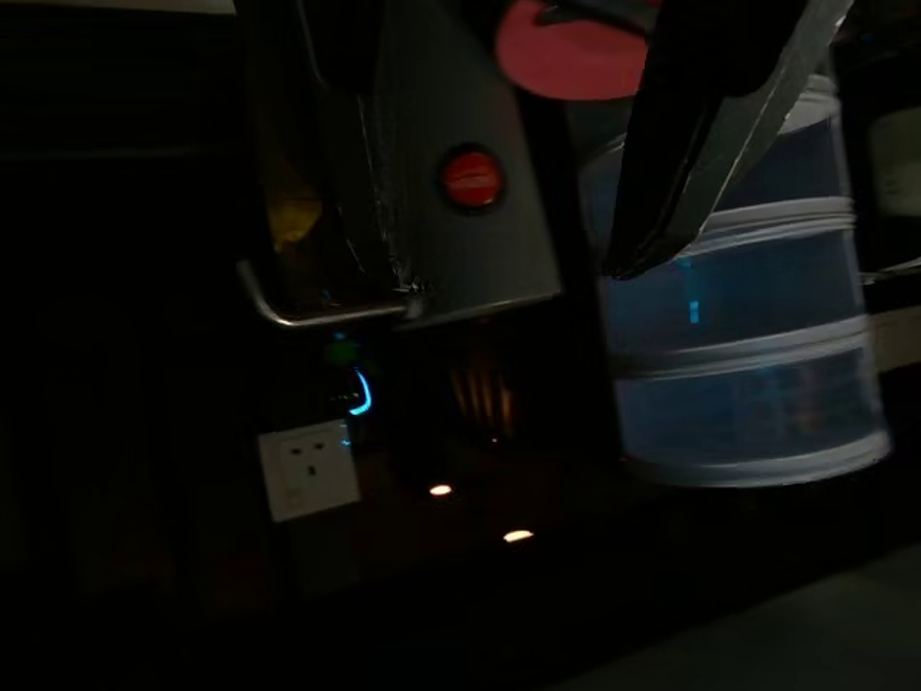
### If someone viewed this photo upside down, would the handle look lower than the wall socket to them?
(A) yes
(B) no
(A)

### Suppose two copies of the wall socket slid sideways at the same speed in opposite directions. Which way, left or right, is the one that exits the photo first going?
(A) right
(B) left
(B)

